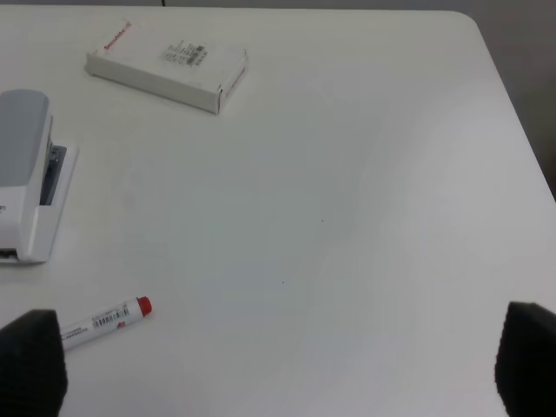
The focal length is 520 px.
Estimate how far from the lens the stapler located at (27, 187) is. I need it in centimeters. 39.4
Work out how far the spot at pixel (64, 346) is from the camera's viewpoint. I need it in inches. 15.1
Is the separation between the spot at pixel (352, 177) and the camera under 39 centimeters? no
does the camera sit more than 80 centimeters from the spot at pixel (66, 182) no
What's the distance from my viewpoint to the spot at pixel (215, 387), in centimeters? 37.2
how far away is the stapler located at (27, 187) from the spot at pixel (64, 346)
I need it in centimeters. 12.1
